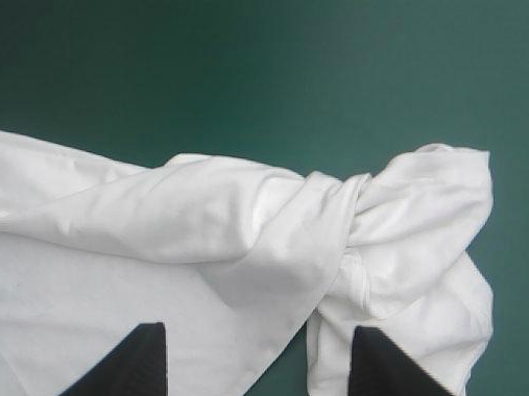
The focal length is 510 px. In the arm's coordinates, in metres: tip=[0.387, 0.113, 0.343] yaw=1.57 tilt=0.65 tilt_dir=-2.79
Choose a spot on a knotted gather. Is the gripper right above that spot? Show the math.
Knotted gather: pixel (337, 208)
Where the gripper would land: (341, 357)
Gap right in the image ~ 0.004 m
Gap up in the image ~ 0.093 m
Image right, in the arm's axes = (cos(yaw), sin(yaw)) = (cos(1.57), sin(1.57)) = (0.001, 1.000)
Image up, in the arm's axes = (-sin(yaw), cos(yaw)) = (-1.000, 0.001)
Move = gap right * image right + gap up * image up = 0.004 * (0.001, 1.000) + 0.093 * (-1.000, 0.001) = (-0.093, 0.004) m
New position = tip + move = (0.387, 0.113) + (-0.093, 0.004) = (0.294, 0.117) m
Distance to move = sqrt((-0.093)**2 + 0.004**2) = 0.093 m
Lined up (within 0.02 m)? 0.093 >= 0.02, so no
